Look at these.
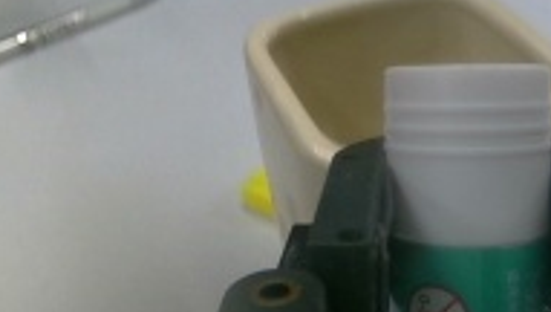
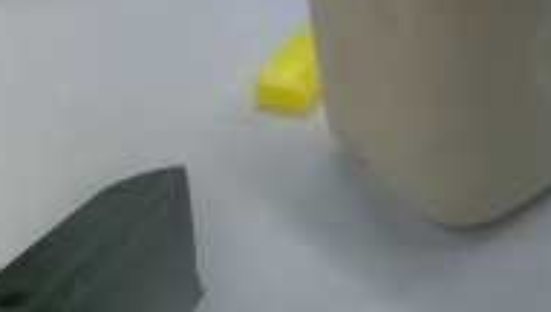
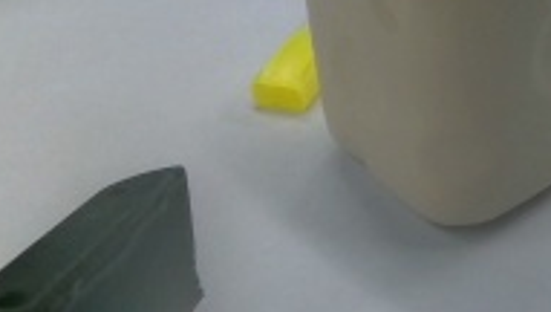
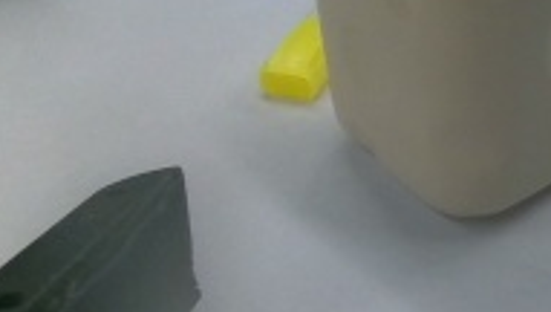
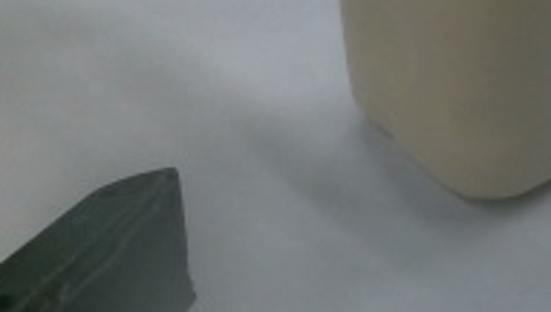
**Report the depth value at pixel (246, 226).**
Roughly 194mm.

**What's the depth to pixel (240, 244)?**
Roughly 189mm.

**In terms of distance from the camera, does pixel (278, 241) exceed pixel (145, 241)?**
Yes.

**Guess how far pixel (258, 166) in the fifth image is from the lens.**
Roughly 214mm.

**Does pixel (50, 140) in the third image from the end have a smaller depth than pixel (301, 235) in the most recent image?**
No.

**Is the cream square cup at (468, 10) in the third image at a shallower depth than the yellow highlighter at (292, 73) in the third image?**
Yes.

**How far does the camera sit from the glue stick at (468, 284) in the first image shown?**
Roughly 86mm.

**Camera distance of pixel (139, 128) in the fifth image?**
Roughly 241mm.

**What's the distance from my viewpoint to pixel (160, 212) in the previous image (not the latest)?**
Roughly 85mm.

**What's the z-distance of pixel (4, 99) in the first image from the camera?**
Roughly 387mm.

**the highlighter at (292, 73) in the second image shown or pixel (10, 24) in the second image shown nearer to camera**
The highlighter at (292, 73) in the second image shown.

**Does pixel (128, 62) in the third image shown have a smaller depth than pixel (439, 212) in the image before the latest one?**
No.

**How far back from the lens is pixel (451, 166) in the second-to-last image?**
Roughly 164mm.

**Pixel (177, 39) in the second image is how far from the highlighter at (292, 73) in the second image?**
Roughly 89mm.

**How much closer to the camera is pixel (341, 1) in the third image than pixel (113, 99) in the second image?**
114mm.

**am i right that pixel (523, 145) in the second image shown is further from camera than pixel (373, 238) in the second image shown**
No.

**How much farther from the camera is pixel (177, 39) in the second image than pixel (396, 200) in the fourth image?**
123mm.

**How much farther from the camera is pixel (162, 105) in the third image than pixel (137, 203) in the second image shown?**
191mm.

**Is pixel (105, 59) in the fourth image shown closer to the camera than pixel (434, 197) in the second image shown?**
No.

